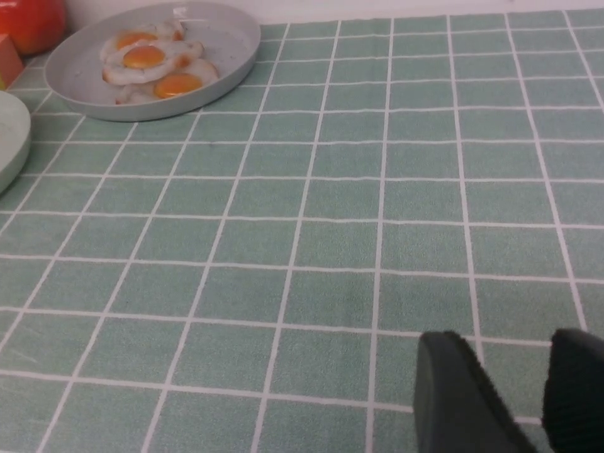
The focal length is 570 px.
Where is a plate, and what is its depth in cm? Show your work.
Location: (220, 26)
Edge pixels: (47, 83), (260, 40)
Size in pixels = sqrt((260 - 47)^2 + (83 - 40)^2) = 217 px
True size: about 18.6 cm
Depth = focal length * true size / size in pixels = 570 * 18.6 / 217 = 48.9 cm
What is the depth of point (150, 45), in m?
0.511
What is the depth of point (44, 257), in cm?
35.3
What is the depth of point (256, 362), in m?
0.278
